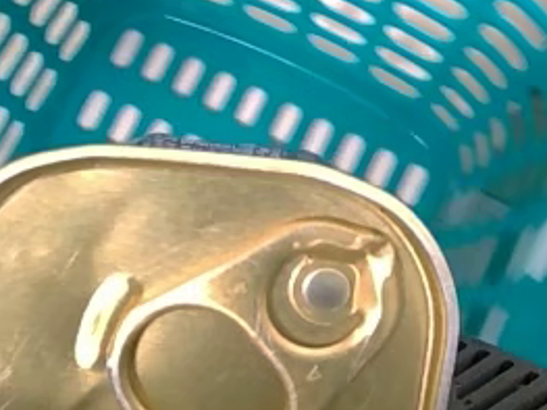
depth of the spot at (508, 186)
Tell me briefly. Maybe 314 millimeters.
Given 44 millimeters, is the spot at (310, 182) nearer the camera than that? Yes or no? No.
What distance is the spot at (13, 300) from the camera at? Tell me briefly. Depth: 88 millimeters.
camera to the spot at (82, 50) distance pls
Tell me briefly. About 415 millimeters.
